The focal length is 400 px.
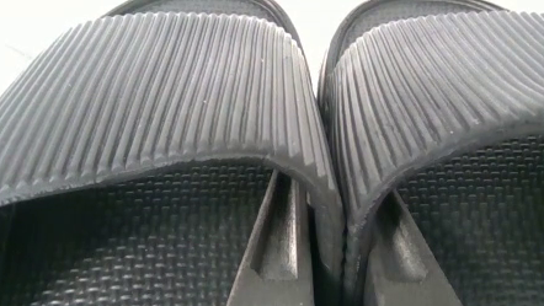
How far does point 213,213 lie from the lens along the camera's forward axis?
5.76 inches

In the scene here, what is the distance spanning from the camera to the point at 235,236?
0.459ft

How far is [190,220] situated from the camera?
14.4 cm

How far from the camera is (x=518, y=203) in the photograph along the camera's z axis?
134 mm

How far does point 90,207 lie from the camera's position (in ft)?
0.409

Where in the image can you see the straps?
[153, 94]

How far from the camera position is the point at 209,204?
14.9 cm

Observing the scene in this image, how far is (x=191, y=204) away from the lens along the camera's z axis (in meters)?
0.149

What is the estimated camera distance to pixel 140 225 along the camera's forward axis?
5.66 inches
